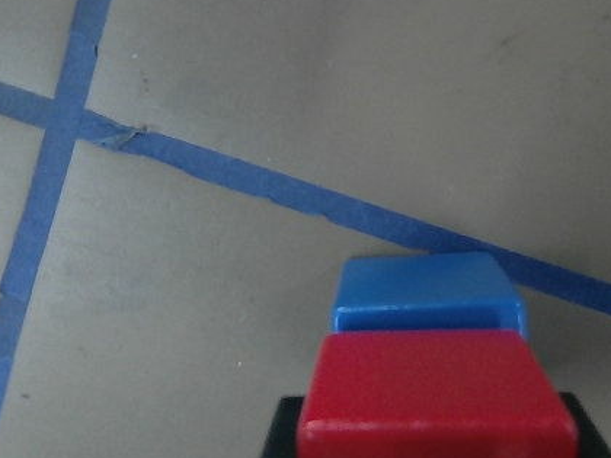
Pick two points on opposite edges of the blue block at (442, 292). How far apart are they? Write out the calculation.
True size ≈ 4.9 cm
Opposite edges: (338, 290), (520, 295)
Size in the image = √((520 - 338)² + (295 - 290)²) = 182 px
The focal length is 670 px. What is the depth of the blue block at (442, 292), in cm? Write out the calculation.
Distance from the camera = focal length × true size / size in the image = 670 × 4.9 / 182 = 18.0 cm
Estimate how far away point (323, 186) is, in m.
0.215
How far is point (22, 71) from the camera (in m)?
0.210
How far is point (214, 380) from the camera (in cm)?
22.4
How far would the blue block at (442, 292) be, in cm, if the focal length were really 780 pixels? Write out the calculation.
Distance from the camera = focal length × true size / size in the image = 780 × 4.9 / 182 = 21.0 cm
